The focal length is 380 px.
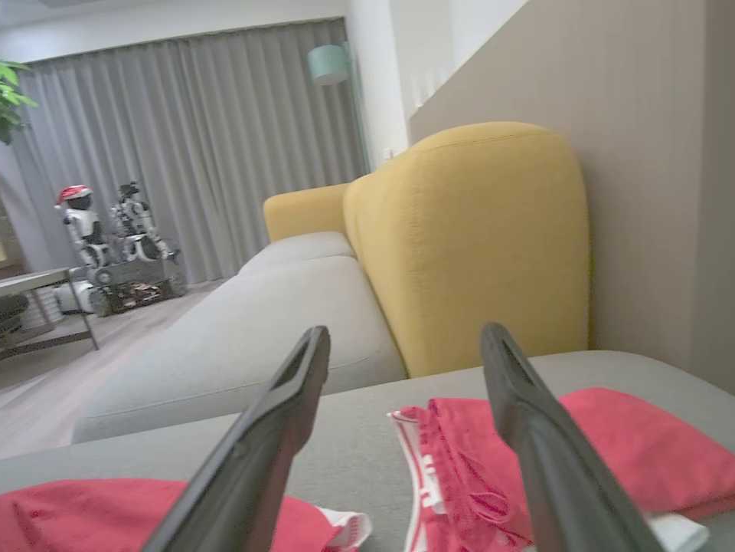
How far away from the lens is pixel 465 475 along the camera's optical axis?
0.232m

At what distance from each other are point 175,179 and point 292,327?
11.262 ft

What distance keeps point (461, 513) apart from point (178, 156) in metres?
4.015

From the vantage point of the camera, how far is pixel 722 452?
223mm

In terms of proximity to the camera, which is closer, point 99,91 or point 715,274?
point 715,274

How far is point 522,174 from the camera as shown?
537 mm

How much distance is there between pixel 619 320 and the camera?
55.6 cm

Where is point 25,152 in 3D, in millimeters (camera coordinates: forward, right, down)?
(3436, -2911, -1052)

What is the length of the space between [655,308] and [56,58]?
4562mm

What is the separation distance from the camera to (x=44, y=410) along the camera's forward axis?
1.484m

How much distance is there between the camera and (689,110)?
40.0cm

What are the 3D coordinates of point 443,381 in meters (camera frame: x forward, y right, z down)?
(0.451, 0.094, 0.130)

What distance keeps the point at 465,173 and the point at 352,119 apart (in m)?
3.463

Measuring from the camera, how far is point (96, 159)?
3.553m

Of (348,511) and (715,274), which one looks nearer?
(348,511)

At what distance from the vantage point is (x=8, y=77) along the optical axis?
2.816 m

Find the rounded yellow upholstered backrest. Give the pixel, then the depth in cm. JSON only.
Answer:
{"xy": [476, 244], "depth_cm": 54.7}

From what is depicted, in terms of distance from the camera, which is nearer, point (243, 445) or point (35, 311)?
point (243, 445)
